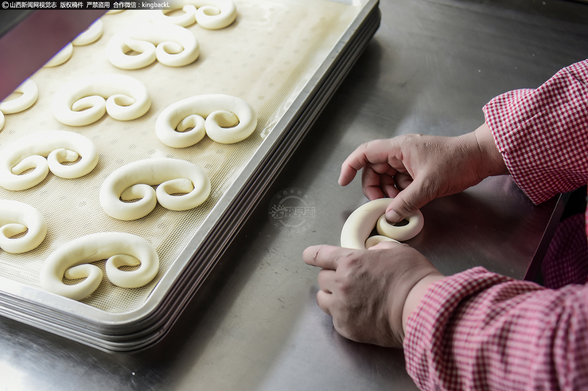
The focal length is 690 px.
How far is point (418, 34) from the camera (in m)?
0.976
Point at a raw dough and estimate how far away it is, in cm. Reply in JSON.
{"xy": [99, 251], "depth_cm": 68.6}
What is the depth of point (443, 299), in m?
0.548
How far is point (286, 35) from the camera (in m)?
0.947
